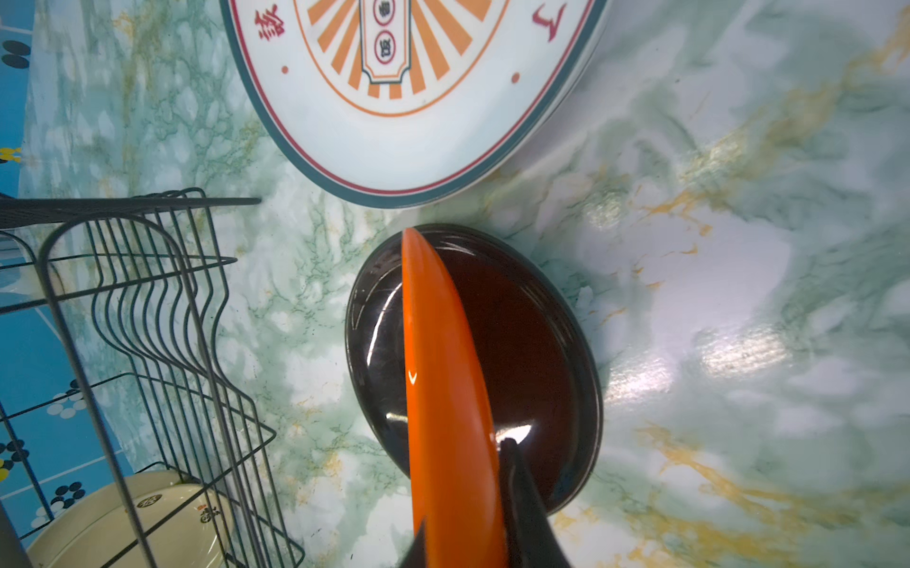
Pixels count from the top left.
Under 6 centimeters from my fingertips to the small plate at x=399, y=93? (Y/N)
N.

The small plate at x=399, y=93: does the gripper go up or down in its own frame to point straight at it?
Up.

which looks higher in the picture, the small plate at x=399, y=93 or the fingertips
The small plate at x=399, y=93.

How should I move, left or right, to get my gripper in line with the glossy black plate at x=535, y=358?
Right.

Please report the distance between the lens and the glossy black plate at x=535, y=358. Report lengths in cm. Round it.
13 centimeters.

